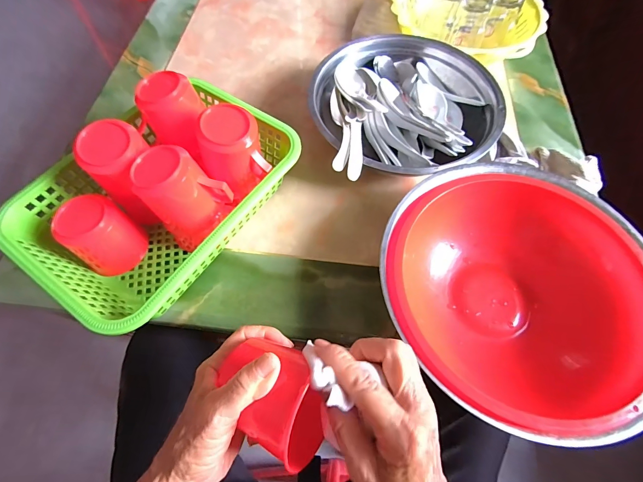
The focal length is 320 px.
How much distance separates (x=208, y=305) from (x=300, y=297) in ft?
0.360

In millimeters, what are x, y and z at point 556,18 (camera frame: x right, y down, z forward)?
(845, -801, 1166)

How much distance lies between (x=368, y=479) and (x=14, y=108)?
1.695m

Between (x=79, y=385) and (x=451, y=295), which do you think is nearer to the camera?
(x=451, y=295)

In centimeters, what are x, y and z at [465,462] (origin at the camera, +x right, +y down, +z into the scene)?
(16.3, 25.0, 36.8)

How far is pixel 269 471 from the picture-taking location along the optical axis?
0.602m

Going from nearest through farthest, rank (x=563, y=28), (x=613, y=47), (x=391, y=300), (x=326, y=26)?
1. (x=391, y=300)
2. (x=326, y=26)
3. (x=613, y=47)
4. (x=563, y=28)

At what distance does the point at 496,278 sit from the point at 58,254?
517mm

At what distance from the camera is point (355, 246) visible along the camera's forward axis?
0.418 meters

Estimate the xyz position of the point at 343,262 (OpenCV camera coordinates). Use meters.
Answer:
(0.027, 0.027, 0.408)

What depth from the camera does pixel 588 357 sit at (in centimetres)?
31.7

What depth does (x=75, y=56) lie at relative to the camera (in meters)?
1.316

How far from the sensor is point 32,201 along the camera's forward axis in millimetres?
356

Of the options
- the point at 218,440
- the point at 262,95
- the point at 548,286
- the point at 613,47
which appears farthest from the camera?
the point at 613,47

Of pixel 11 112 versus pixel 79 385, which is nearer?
pixel 79 385

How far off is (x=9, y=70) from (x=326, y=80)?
5.197 ft

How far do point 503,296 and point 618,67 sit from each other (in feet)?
3.298

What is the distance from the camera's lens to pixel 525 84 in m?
0.547

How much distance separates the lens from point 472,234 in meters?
0.395

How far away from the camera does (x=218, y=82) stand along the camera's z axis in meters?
0.547

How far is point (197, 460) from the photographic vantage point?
211 mm

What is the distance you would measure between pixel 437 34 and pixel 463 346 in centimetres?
51.7

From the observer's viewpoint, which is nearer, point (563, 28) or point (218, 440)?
point (218, 440)
